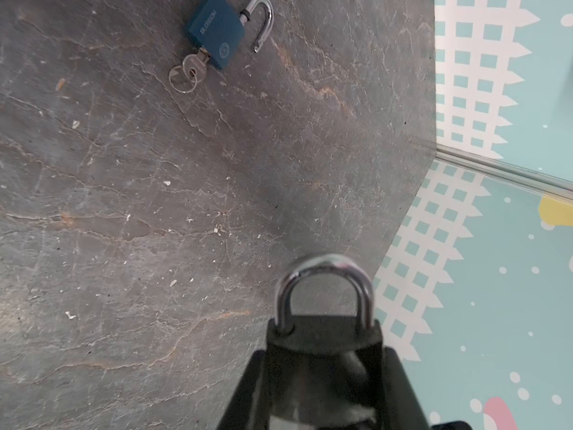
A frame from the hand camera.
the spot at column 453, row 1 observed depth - 51 cm
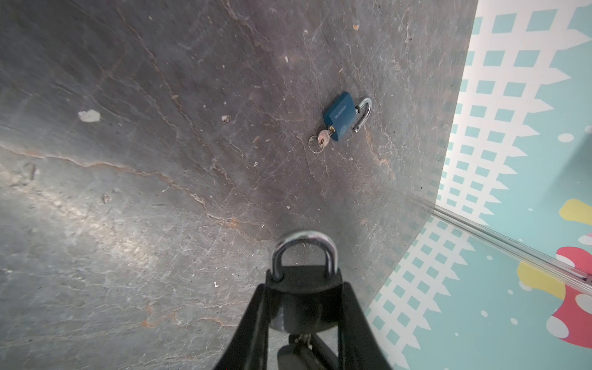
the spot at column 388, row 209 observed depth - 46 cm
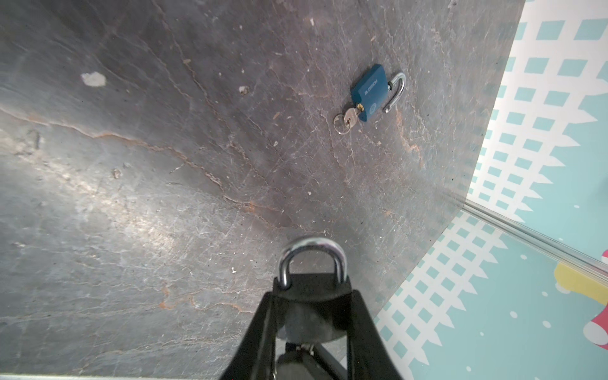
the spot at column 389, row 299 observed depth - 66 cm
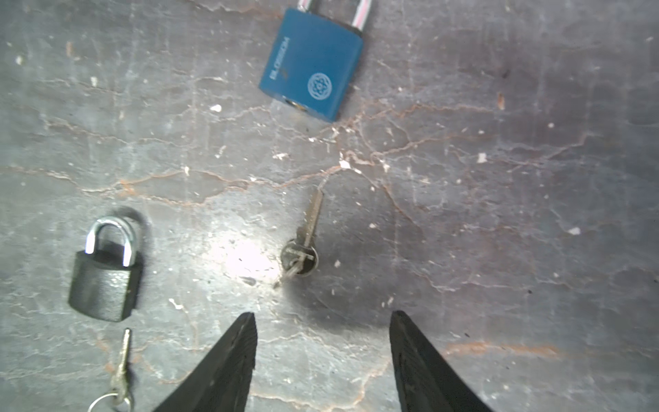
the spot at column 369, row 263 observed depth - 12 cm
